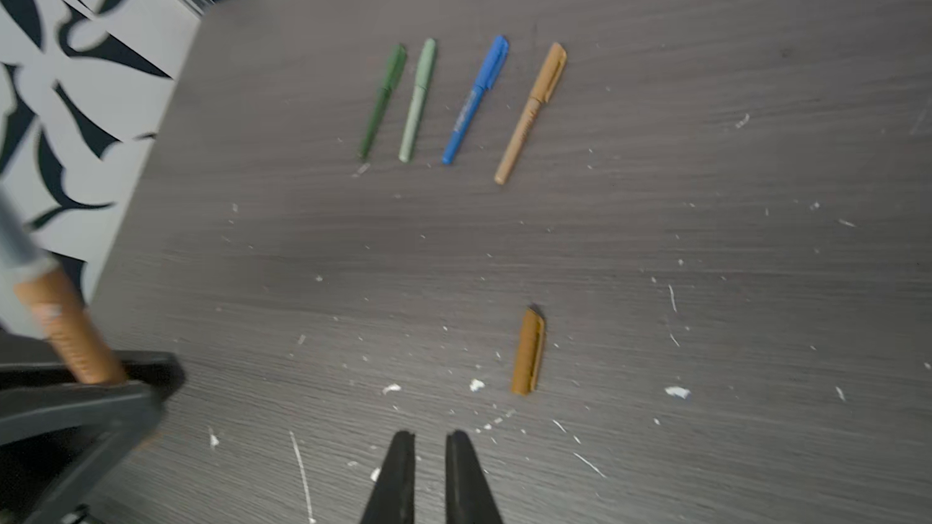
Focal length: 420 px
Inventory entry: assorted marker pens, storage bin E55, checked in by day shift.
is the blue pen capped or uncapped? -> Capped
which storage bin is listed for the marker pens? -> The marker pens are listed in bin E55.
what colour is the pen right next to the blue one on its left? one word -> Green
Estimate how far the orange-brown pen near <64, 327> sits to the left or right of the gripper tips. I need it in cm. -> Taken left-right from the claw, the orange-brown pen near <64, 327> is located 12.2 cm to the left.
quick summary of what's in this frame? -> Four pens lie in a row on a dark wood-grain surface with a loose orange-brown pen cap nearby, and a blurry dark gripper at the left holds an orange-brown and grey pen-like object.
